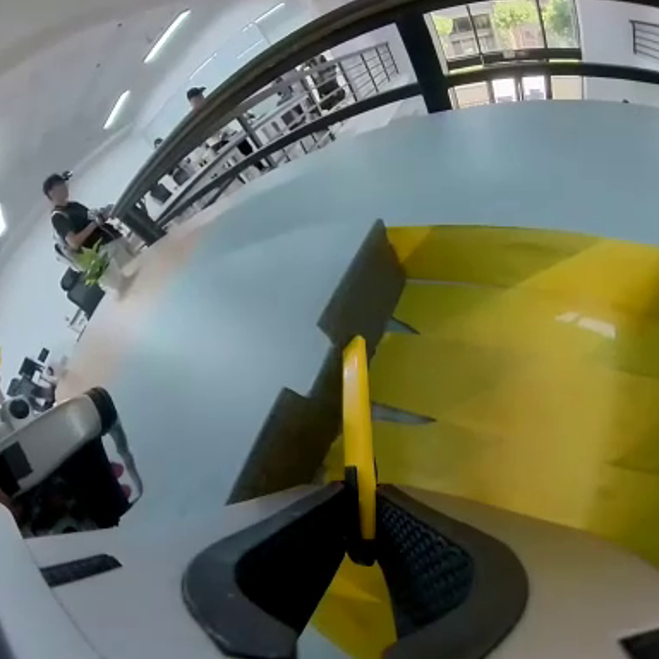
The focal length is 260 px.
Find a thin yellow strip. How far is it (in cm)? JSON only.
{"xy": [356, 414], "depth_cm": 11.0}
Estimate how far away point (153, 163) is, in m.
0.707
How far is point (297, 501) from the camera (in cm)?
8.3
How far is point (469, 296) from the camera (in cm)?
17.2
